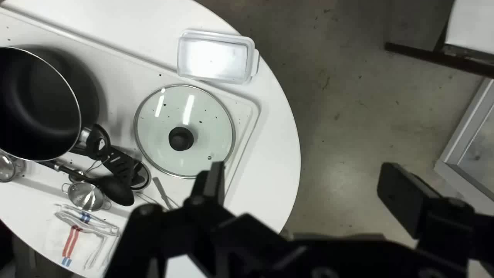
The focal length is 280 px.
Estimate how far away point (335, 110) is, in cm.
140.5
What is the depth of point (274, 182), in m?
0.735
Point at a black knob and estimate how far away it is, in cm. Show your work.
Pixel: (180, 137)
Edges: (169, 142), (192, 134)
Size in pixels = sqrt((192 - 169)^2 + (142 - 134)^2) = 24 px
Physical size ≈ 5.5 cm
Depth = focal length * physical size / size in pixels = 280 * 5.5 / 24 = 64.2 cm
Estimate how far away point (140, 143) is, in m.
0.708
